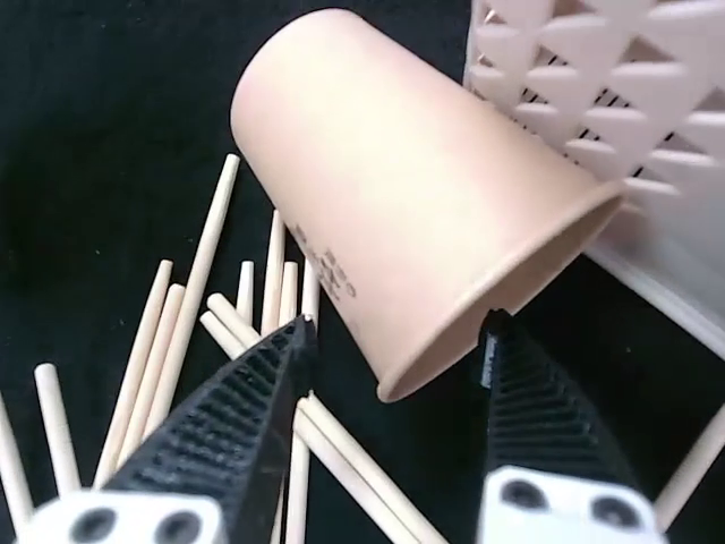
pixel (392, 82) → the tan paper cup at (397, 192) length (cm) = 3.1
the tan paper cup at (397, 192) range from camera (cm) = 10.7
pixel (477, 217) distance from viewpoint (cm) = 9.9
estimated depth of pixel (392, 82) (cm) = 12.1
distance pixel (494, 241) to pixel (448, 272) (cm) = 1.0
